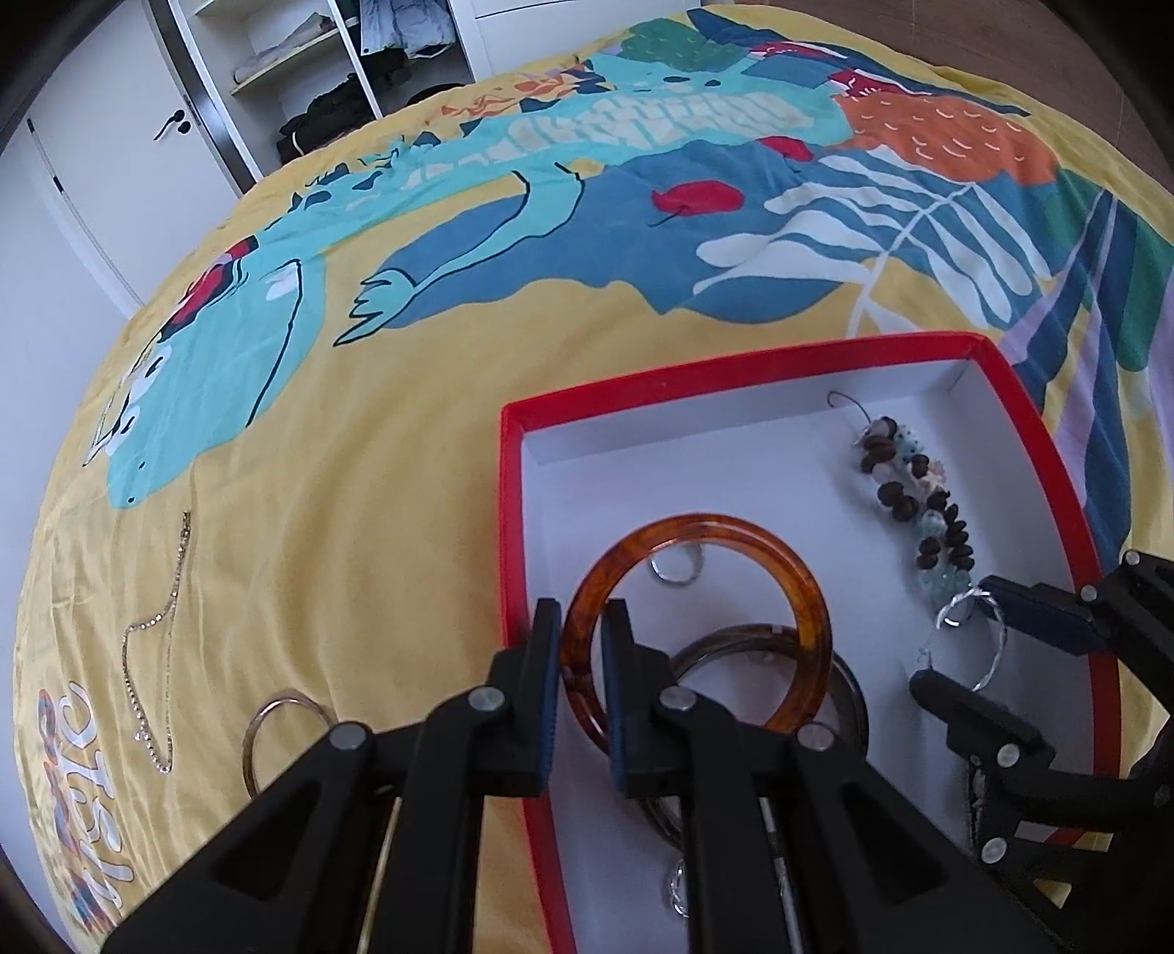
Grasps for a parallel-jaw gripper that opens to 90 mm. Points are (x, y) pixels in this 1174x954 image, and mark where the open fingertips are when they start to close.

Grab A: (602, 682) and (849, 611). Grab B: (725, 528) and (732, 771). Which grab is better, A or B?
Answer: A

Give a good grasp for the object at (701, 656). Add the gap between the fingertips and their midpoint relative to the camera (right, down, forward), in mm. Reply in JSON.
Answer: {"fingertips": [[612, 691], [838, 598]], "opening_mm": 79, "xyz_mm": [46, 47, 128]}

